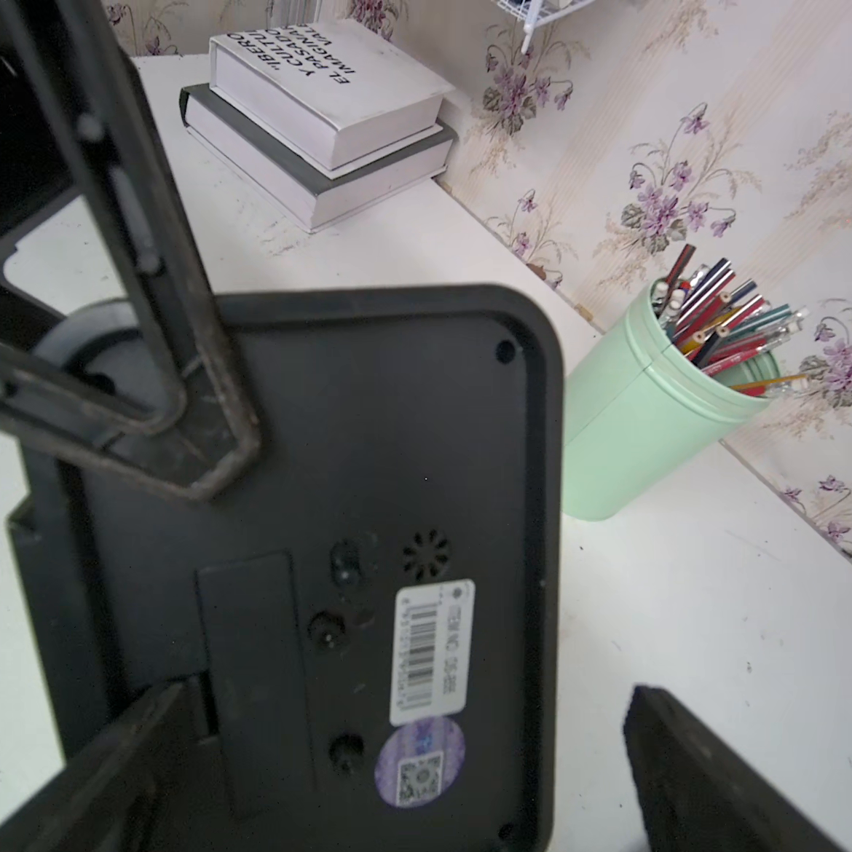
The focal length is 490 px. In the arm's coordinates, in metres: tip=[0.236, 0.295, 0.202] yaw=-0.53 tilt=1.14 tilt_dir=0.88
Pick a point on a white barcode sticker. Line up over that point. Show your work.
White barcode sticker: at (433, 611)
Going straight down, the gripper lands at: (389, 721)
Gap right in the picture ≈ 0.005 m
Gap up in the picture ≈ 0.018 m
Picture right, in the arm's axes = (cos(yaw), sin(yaw)) = (cos(-0.53), sin(-0.53)) = (0.863, -0.506)
Picture up, in the arm's axes = (-sin(yaw), cos(yaw)) = (0.506, 0.863)
Move = gap right × picture right + gap up × picture up = 0.005 × (0.863, -0.506) + 0.018 × (0.506, 0.863) = (0.013, 0.013) m
Goal = tip + move = (0.236, 0.295) + (0.013, 0.013) = (0.249, 0.308) m
Length of the move = √(0.013² + 0.013²) = 0.018 m
Lined up before the move (within 0.02 m)? 0.018 < 0.02, so yes
